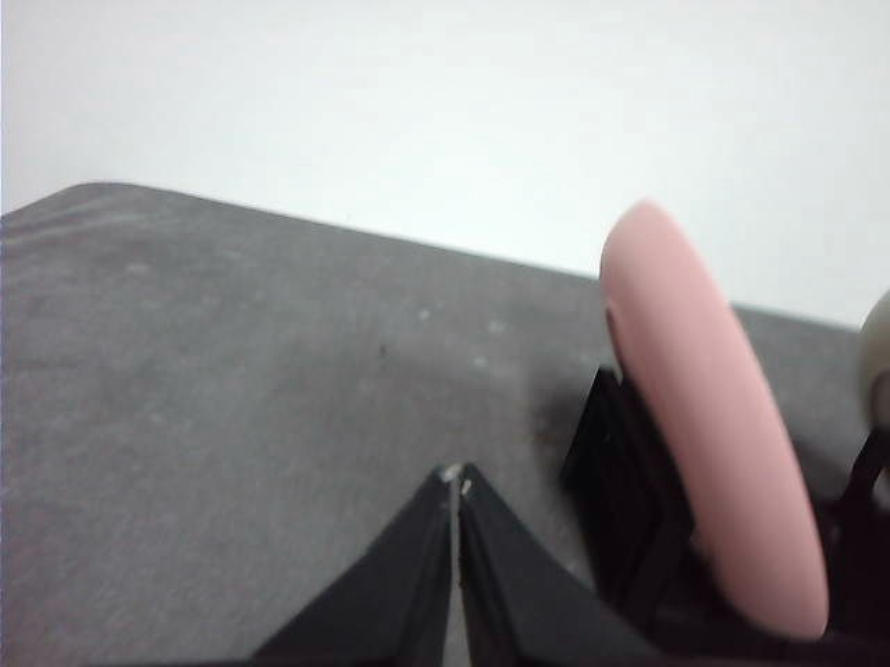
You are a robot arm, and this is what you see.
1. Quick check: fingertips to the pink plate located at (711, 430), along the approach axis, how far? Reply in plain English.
Looks like 8.6 centimeters.
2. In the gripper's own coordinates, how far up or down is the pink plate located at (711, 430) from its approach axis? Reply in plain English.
The gripper should go 3.5 centimeters down.
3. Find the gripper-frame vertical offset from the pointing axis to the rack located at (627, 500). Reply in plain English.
It's 10.5 centimeters down.
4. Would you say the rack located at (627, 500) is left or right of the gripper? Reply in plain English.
Easy: right.
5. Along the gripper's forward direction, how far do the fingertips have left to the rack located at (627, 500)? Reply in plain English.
Close to 14.3 centimeters.
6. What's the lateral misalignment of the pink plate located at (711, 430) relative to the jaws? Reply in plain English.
Should be 8.6 centimeters right.
